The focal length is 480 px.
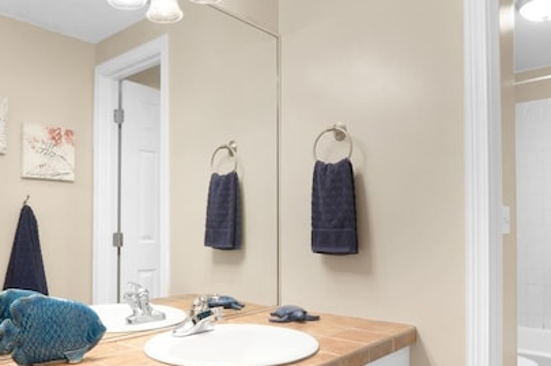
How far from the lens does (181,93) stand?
1.77m

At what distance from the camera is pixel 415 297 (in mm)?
1670

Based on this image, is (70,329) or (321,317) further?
(321,317)

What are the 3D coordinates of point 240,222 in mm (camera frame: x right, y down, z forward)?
(-150, 167, 1985)

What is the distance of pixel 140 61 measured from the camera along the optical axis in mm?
1582

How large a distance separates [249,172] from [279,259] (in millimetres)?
396

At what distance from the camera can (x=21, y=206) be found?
1211 millimetres

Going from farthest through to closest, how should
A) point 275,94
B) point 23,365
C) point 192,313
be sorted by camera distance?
point 275,94, point 192,313, point 23,365

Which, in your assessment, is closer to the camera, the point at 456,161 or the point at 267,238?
the point at 456,161

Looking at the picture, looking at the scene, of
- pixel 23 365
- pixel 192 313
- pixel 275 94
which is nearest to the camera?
pixel 23 365

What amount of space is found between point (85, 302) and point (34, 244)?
0.23m

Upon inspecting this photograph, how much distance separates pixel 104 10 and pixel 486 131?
1.24 m

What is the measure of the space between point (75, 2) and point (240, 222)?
39.4 inches

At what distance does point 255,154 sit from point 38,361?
120 centimetres

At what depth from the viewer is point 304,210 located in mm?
1986

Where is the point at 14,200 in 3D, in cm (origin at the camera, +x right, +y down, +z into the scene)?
(-68, 5, 120)

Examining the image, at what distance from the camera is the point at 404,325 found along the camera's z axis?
5.48 ft

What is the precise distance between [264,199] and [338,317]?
0.58 metres

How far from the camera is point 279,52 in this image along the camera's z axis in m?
2.14

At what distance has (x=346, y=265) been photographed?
1847mm

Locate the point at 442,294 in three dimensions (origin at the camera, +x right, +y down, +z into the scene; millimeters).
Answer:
(559, 377, 1613)

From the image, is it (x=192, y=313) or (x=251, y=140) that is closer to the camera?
(x=192, y=313)

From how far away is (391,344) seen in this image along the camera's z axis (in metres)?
1.51
